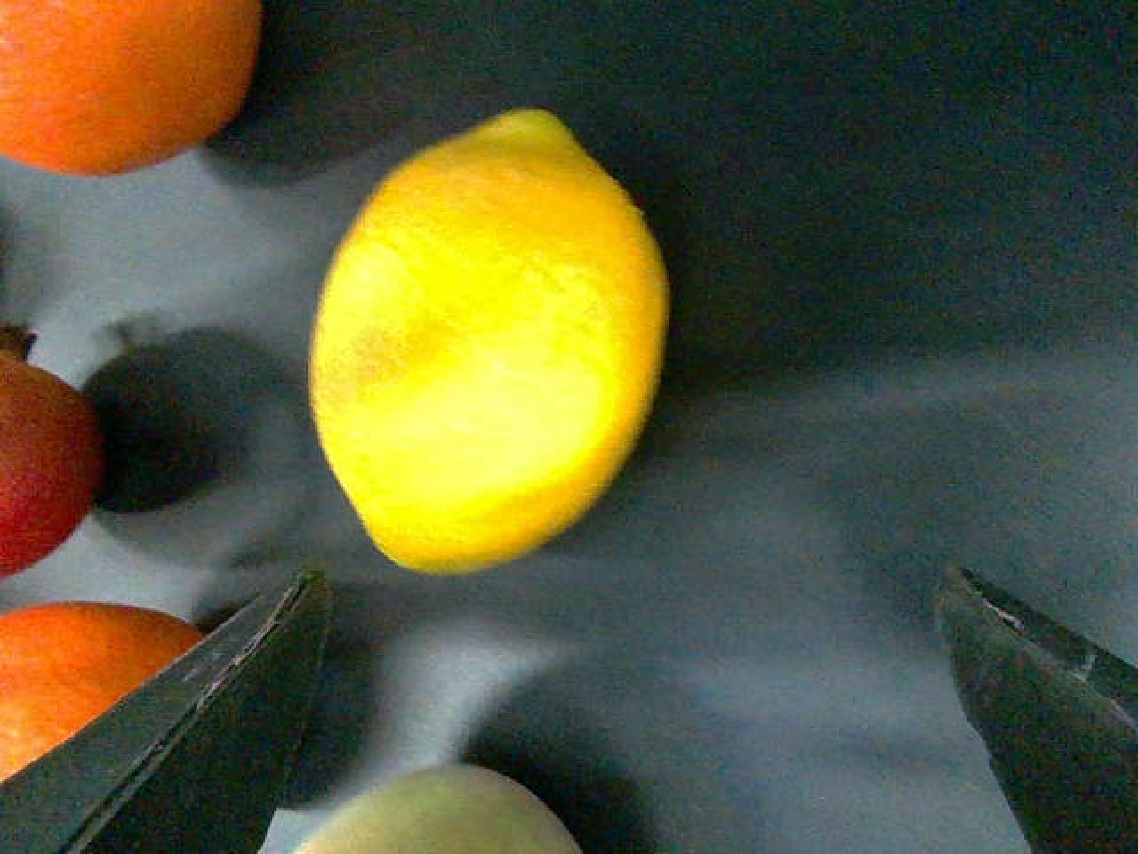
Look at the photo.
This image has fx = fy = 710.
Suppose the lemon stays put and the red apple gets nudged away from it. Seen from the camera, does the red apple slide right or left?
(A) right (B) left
B
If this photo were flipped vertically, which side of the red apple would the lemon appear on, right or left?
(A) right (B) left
A
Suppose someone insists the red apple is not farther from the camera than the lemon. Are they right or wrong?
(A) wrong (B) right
A
